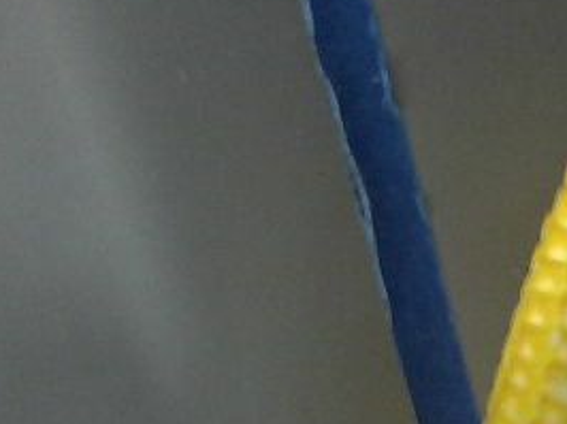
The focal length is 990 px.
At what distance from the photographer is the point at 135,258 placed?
0.524 ft

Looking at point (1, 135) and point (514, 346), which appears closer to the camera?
point (514, 346)

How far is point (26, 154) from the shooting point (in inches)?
6.24

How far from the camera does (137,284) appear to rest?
16.0cm

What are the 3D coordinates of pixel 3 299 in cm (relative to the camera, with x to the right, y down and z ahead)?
(-4.4, 1.4, 16.3)

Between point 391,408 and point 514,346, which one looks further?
point 391,408

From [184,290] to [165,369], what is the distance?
0.014 meters

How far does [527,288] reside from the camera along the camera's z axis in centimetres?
12.5

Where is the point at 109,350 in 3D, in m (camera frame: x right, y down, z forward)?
(-0.028, 0.022, 0.163)

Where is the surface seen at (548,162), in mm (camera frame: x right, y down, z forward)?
(41, -8, 150)

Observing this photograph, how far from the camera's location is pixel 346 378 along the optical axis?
0.524 feet

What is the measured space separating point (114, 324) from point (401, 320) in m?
0.046

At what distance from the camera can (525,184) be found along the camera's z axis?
151 millimetres

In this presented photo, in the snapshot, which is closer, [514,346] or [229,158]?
[514,346]

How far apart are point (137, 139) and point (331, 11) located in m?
0.035

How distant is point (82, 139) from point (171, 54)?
0.019 m

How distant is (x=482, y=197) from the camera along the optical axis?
0.152m

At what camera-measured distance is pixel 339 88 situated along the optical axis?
15.2cm

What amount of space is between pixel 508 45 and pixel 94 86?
6.3 centimetres

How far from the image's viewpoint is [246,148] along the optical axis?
0.155m

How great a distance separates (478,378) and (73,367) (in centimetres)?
6.6
